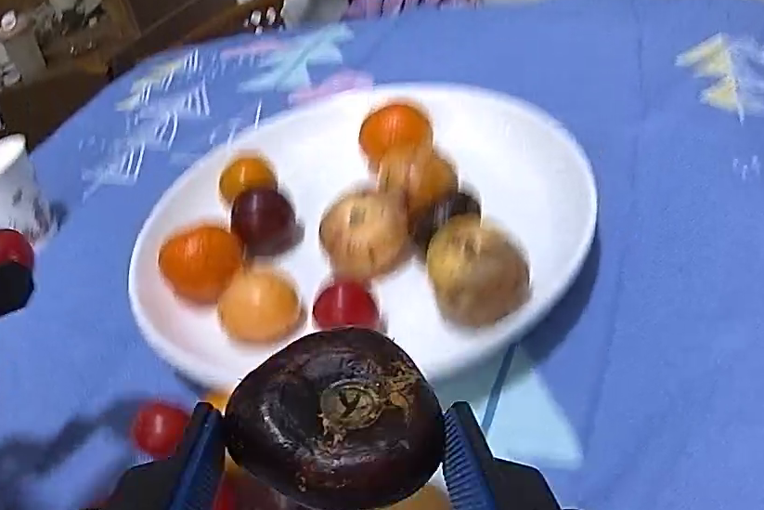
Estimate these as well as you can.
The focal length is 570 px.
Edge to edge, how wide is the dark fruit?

roughly 4.1 cm

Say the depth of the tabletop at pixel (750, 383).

It's about 19.7 cm away.

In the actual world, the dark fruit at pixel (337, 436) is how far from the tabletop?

Somewhere around 19.9 cm.

